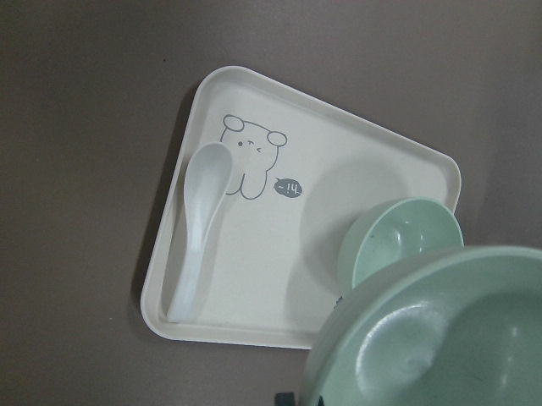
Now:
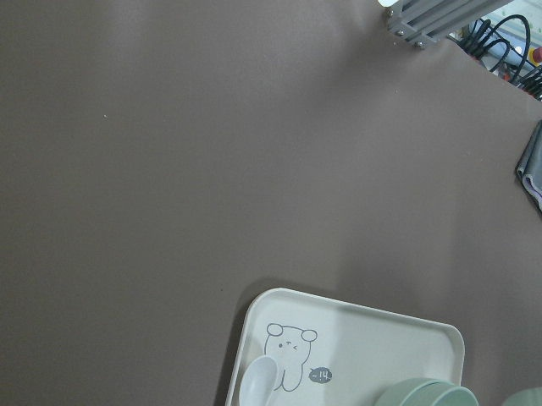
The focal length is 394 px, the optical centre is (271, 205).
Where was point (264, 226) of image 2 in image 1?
out of view
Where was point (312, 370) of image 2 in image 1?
[278, 179]
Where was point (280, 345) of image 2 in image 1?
[240, 143]
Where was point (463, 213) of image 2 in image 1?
[483, 27]
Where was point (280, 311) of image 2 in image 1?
[241, 102]
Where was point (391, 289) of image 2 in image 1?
[384, 103]
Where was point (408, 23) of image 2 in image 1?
out of view
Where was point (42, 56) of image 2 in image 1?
out of view
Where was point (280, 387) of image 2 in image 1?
[238, 193]
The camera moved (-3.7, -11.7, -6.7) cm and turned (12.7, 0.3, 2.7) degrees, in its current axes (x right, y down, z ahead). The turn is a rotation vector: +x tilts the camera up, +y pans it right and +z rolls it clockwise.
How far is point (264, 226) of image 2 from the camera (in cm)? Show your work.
Same point in image 1: out of view, so can't triangulate
Depth by eye: about 39.4 cm
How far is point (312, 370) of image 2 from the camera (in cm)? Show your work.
Same point in image 1: (278, 179)
Lens distortion: small
With the camera's turn undone = (278, 179) rotated by (-12.7, -0.3, -2.7) degrees = (277, 267)
Disparity in y = 267 - 370 = -103 px
Pixels from centre = 267 - 205 = 62 px
Depth = (focal length * move down - pixels from centre * move ahead) / disparity = (394 * (-11.7) - 62 * (-6.7)) / (-103) = (-4609.8 - (-415.4)) / (-103) = -4194.4 / (-103) = 40.7 cm
